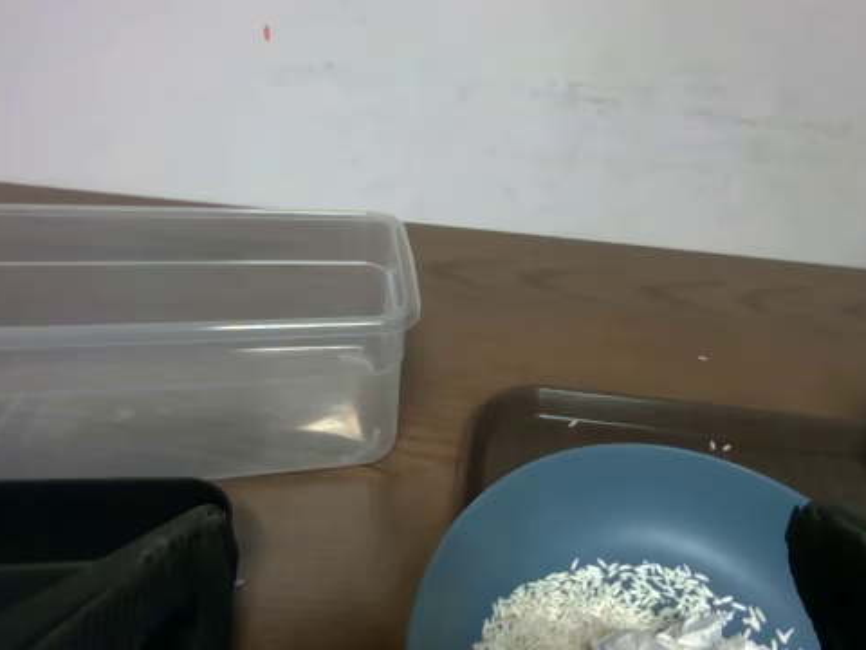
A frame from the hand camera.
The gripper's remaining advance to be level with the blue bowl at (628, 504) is 16.0 cm.
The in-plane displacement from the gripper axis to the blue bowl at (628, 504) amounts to 5.9 cm to the right and 14.4 cm down.
